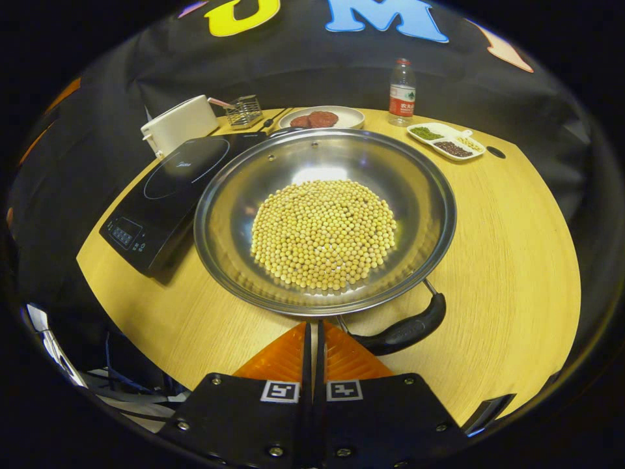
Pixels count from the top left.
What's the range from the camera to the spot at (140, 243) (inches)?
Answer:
The spot at (140, 243) sits about 8.3 inches away.
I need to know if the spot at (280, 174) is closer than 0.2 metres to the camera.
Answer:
No.
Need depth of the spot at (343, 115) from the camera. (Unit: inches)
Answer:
Approximately 18.3 inches.
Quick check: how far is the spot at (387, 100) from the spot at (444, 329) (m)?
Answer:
approx 0.639 metres
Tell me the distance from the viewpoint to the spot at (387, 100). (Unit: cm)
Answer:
The spot at (387, 100) sits about 46.3 centimetres away.
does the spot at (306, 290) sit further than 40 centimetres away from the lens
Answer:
No.
